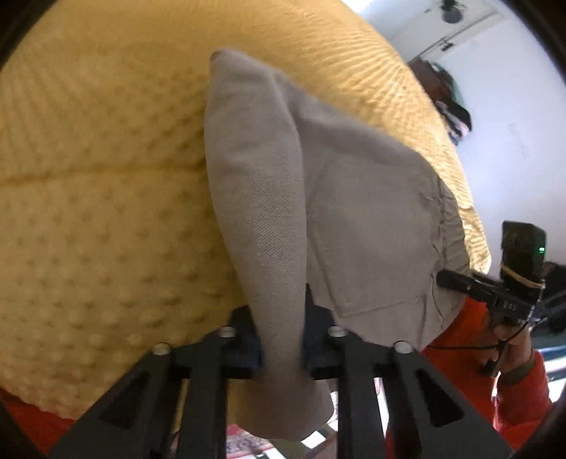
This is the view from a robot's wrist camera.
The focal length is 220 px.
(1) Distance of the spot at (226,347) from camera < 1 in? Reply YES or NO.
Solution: NO
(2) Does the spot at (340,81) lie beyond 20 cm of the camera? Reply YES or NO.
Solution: YES
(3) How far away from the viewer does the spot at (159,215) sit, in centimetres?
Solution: 12.5 cm.
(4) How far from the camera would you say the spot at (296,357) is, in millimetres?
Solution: Approximately 85 mm.
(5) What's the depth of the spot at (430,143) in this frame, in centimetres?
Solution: Estimated at 41.9 cm.
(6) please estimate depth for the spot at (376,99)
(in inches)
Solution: Somewhere near 13.2 in.
